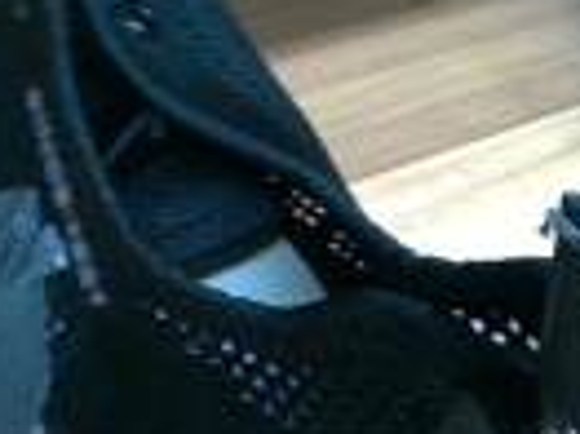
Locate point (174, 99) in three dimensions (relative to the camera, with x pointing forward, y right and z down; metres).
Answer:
(0.192, -0.023, -0.024)

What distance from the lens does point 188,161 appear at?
0.195 metres

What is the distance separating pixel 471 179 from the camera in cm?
29.9

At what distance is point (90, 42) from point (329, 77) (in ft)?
0.478

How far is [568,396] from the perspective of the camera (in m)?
0.098

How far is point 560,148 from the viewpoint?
12.43 inches

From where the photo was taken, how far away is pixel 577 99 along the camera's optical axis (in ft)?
1.116

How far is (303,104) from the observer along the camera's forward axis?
1.032ft

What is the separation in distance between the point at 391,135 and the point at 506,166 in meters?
0.037

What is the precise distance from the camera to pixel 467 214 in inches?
11.55

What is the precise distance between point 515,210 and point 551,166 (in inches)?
0.86

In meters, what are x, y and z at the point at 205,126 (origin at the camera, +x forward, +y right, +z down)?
(0.191, -0.017, -0.018)

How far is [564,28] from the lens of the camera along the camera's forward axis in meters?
0.365

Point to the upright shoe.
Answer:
(152,343)
